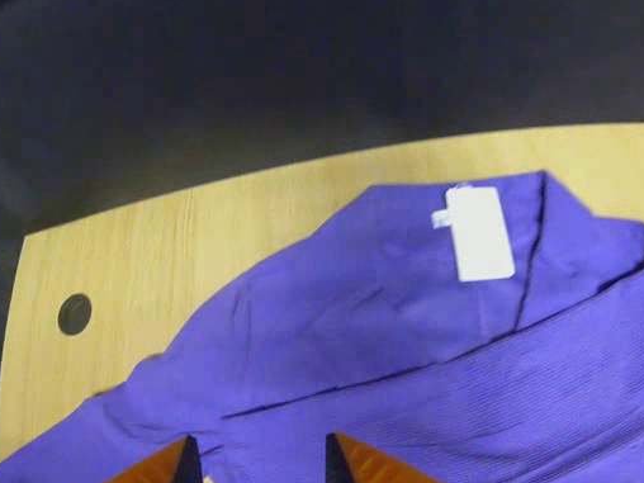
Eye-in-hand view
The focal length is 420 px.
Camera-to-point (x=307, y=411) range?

Close to 11.4 in.

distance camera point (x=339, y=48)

Point (x=339, y=48) sits about 9.9 in away.

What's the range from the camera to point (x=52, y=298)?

Roughly 15.9 in.

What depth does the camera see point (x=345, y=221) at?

14.7 in from the camera.

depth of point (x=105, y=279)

It's 15.8 in away.

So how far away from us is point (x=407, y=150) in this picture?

Point (x=407, y=150) sits about 16.4 in away.

